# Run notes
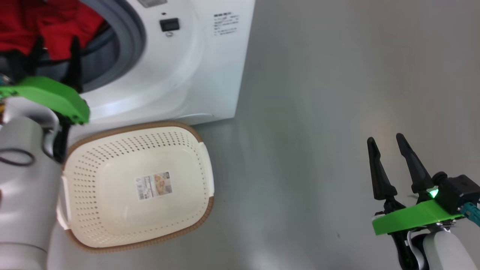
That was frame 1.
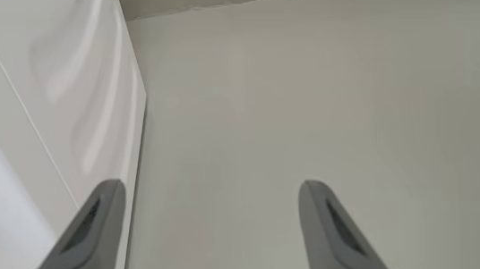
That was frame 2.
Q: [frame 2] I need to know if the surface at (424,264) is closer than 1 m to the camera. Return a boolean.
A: True
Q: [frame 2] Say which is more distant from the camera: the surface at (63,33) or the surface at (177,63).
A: The surface at (177,63)
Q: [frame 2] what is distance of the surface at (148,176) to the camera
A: ~0.611 m
